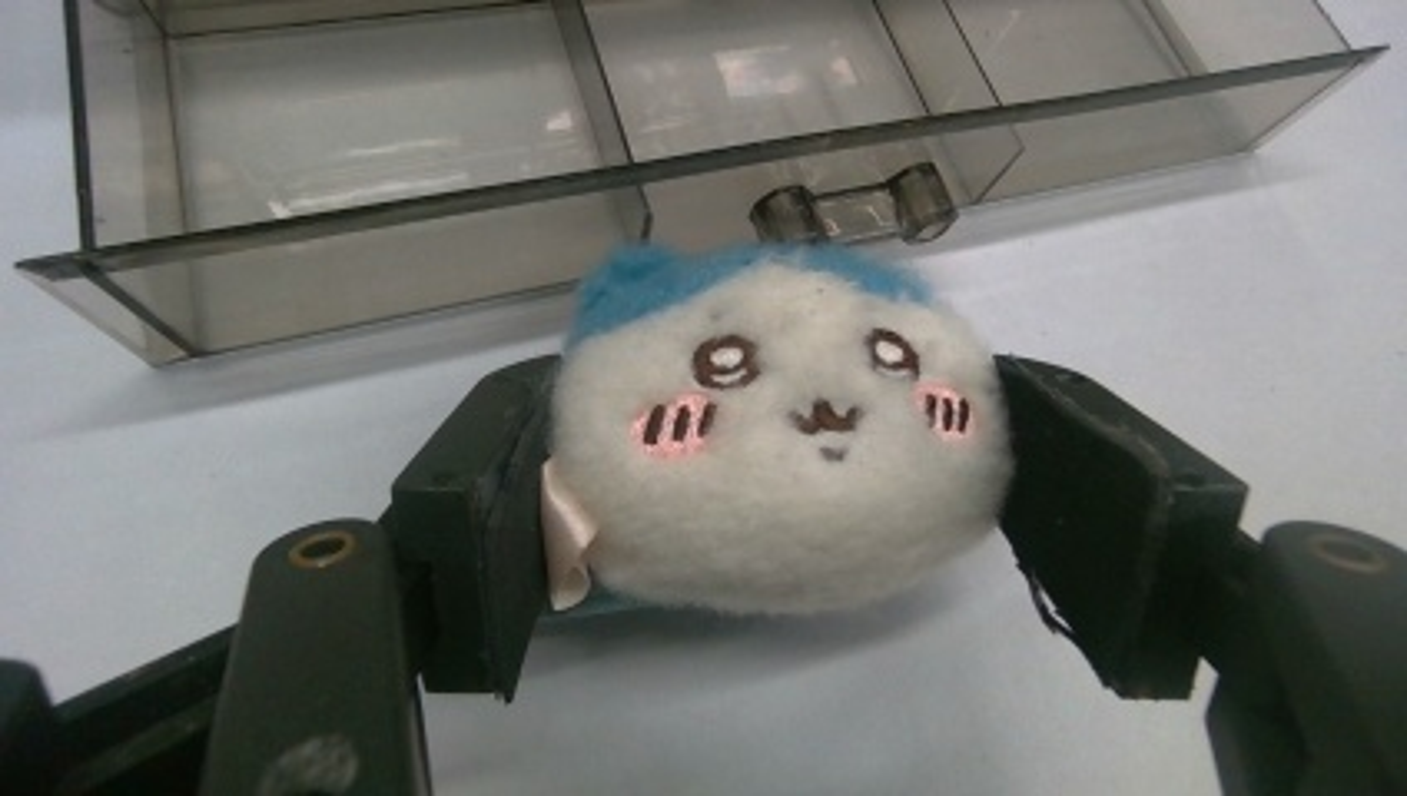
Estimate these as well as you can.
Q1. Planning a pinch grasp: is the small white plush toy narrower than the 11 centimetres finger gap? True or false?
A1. true

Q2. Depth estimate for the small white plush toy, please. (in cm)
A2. 7.1 centimetres

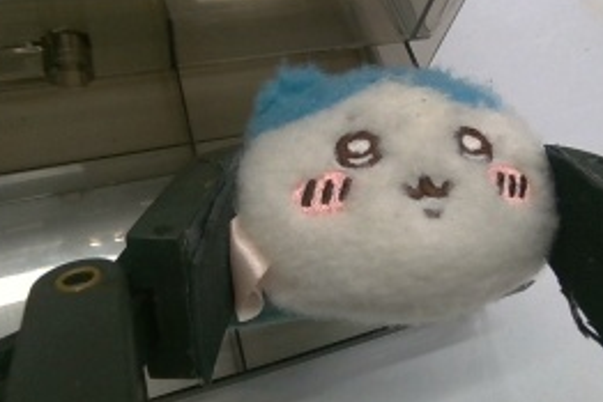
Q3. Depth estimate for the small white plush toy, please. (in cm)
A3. 7.1 centimetres

